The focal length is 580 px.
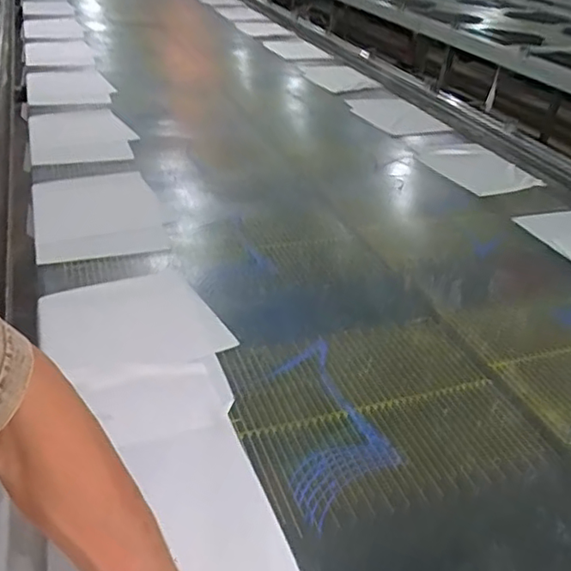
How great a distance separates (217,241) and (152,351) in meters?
0.290

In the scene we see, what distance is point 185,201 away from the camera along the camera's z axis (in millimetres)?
1078

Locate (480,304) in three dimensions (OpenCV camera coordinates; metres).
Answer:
(0.306, 0.030, 0.916)

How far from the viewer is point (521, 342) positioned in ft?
2.666

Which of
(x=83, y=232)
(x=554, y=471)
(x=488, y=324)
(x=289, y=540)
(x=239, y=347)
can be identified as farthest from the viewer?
(x=83, y=232)

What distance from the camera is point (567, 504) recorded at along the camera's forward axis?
0.603 m

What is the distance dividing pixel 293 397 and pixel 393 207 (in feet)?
2.011

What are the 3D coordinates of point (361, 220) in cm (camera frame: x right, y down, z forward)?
(14.4, -12.4, 111.2)

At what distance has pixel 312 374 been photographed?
73.1cm

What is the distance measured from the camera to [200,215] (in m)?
1.037

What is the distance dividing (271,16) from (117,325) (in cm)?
198.1

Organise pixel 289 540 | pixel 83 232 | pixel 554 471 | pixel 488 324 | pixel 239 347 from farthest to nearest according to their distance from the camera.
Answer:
pixel 83 232 → pixel 488 324 → pixel 239 347 → pixel 554 471 → pixel 289 540

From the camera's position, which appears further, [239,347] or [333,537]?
[239,347]

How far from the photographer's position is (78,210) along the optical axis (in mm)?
1012

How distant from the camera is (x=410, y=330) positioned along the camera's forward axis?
830 millimetres

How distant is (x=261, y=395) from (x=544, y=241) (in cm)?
66.3

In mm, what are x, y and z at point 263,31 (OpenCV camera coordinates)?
(-92, -1049, 2416)

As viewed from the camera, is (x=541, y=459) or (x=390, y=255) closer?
(x=541, y=459)

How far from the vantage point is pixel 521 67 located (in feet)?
7.179

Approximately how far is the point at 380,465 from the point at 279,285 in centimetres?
35.0

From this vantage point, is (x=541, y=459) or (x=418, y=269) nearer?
(x=541, y=459)

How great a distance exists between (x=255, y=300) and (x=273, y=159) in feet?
1.803

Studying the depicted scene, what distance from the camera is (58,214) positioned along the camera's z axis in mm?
999
